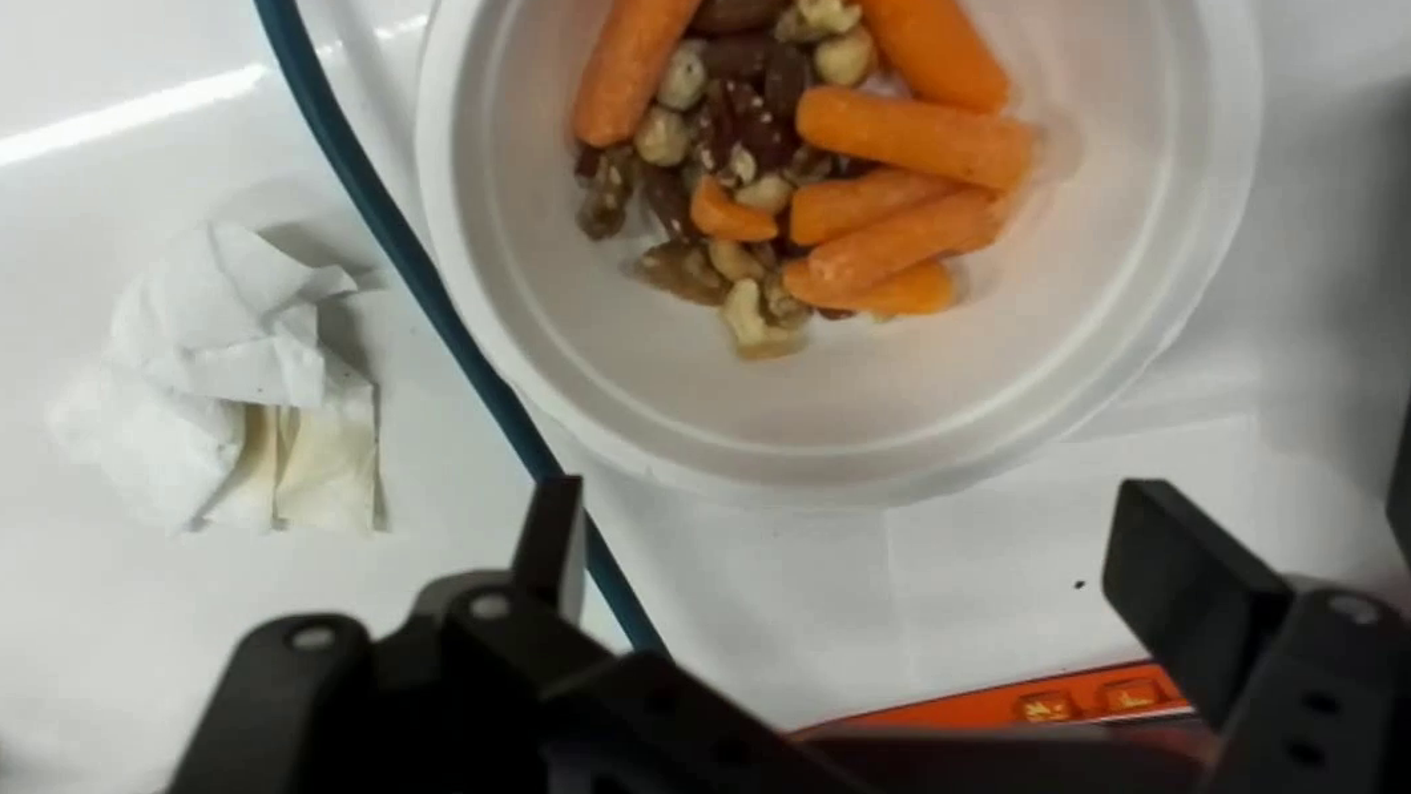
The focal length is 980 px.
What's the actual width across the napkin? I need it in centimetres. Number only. 8.9
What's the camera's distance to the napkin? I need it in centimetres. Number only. 28.0
